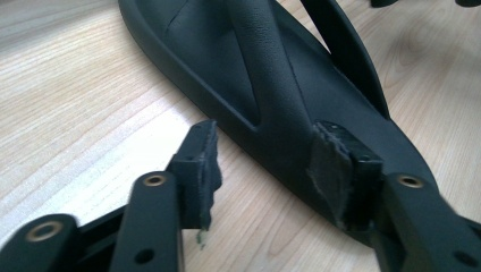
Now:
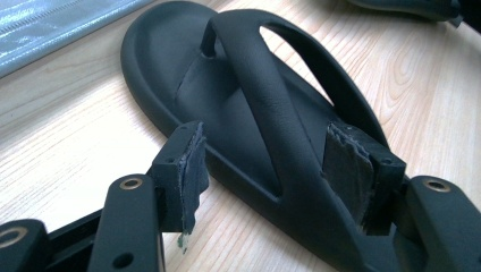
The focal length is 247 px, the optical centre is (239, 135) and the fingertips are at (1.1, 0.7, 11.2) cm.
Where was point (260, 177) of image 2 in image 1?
[241, 106]
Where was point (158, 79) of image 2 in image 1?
[152, 11]
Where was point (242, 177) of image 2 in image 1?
[224, 105]
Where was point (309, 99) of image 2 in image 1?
[304, 44]
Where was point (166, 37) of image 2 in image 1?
out of view
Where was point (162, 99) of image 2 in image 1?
[155, 29]
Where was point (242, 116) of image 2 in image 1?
[233, 53]
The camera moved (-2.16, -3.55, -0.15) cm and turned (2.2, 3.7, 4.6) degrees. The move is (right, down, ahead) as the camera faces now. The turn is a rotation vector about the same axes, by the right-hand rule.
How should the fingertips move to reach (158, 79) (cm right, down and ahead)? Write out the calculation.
In image 1: (152, 11)
Lens distortion: small
Without the rotation = (152, 11) rotated by (-2.2, -3.7, -4.6) degrees = (126, 28)
Shift in y = 28 - 79 = -51 px
Pixels from centre = 28 - 135 = -107 px
Depth = (focal length * move down - pixels from centre * move ahead) / shift = (247 * (-3.55) - (-107) * (-0.15)) / (-51) = (-876.85 - 16.05) / (-51) = -892.9 / (-51) = 17.5 cm
Right of the camera = (x - centre x) * depth / focal length = (158 - 239) * 17.5 / 247 = -5.7 cm
Down from the camera = (y - centre y) * depth / focal length = (79 - 135) * 17.5 / 247 = -4.0 cm
Offset = (right, down, depth) - fingertips = (-5.7, -4.0, 17.5) - (1.1, 0.7, 11.2) = (-6.8, -4.7, 6.3) cm
Between the fingers? no
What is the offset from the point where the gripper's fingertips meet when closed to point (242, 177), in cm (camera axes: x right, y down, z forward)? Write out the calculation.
In image 1: (224, 105)
Lens distortion: small
Without the rotation = (224, 105) rotated by (-2.2, -3.7, -4.6) degrees = (206, 116)
Shift in y = 116 - 177 = -61 px
Pixels from centre = 116 - 135 = -19 px
Depth = (focal length * move down - pixels from centre * move ahead) / shift = (247 * (-3.55) - (-19) * (-0.15)) / (-61) = (-876.85 - 2.85) / (-61) = -879.7 / (-61) = 14.4 cm
Right of the camera = (x - centre x) * depth / focal length = (242 - 239) * 14.4 / 247 = 0.2 cm
Down from the camera = (y - centre y) * depth / focal length = (177 - 135) * 14.4 / 247 = 2.4 cm
Offset = (right, down, depth) - fingertips = (0.2, 2.4, 14.4) - (1.1, 0.7, 11.2) = (-0.9, 1.7, 3.2) cm
Between the fingers? no
